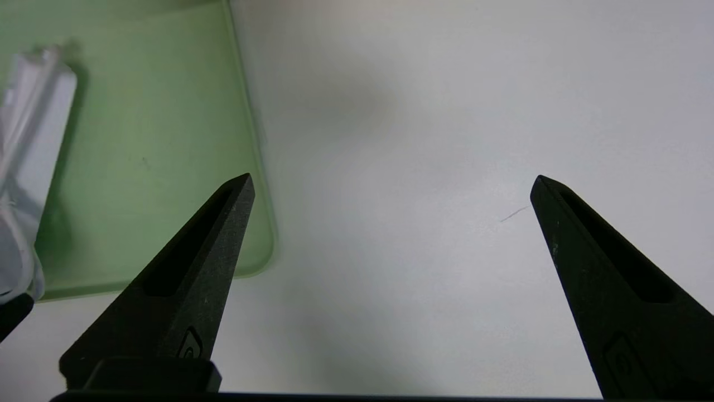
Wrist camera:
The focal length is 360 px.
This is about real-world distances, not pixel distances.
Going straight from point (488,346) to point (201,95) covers 0.332 m.
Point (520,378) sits 0.327 m from the camera.
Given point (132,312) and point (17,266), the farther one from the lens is point (17,266).
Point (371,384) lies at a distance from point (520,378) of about 0.137 m.
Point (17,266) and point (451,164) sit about 0.360 m from each other.
